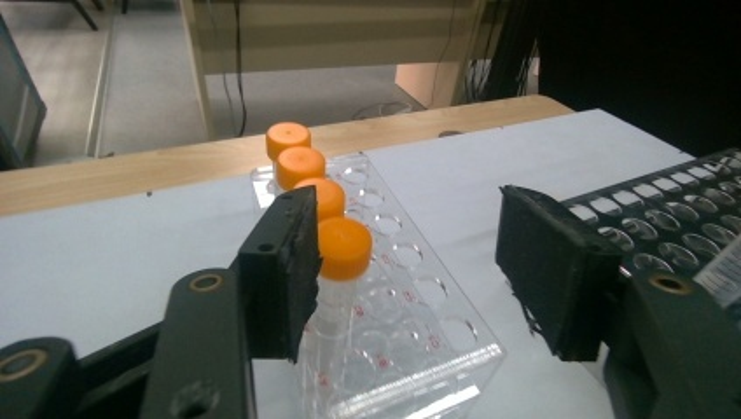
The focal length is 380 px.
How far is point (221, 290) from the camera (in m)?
0.068
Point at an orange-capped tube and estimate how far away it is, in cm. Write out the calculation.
Position in the image: (301, 161)
Edge pixels: (276, 174), (321, 156)
Size in the image = sqrt((321 - 276)^2 + (174 - 156)^2) = 48 px
True size ≈ 2.1 cm
Depth = focal length * true size / size in the image = 380 * 2.1 / 48 = 16.6 cm
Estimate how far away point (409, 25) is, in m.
1.541
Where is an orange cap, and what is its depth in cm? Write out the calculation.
Position in the image: (346, 240)
Edge pixels: (345, 219), (345, 280)
Size in the image = 280 - 219 = 61 px
True size ≈ 2.1 cm
Depth = focal length * true size / size in the image = 380 * 2.1 / 61 = 13.1 cm
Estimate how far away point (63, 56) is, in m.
2.191
